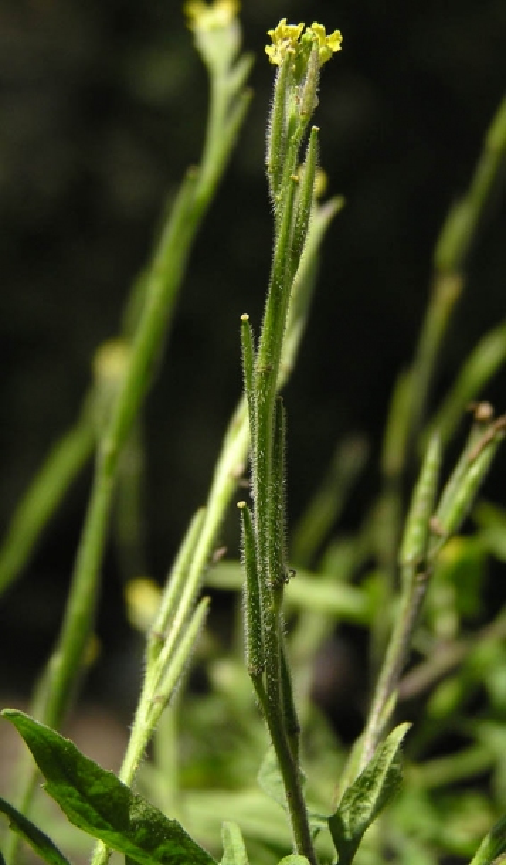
How long would the narrow seed pod at (278, 502) be if I held it up to a ruler?
1.5 centimeters
Next, the distance between the narrow seed pod at (278, 502) and the flower cluster at (301, 41).
4.0 centimeters
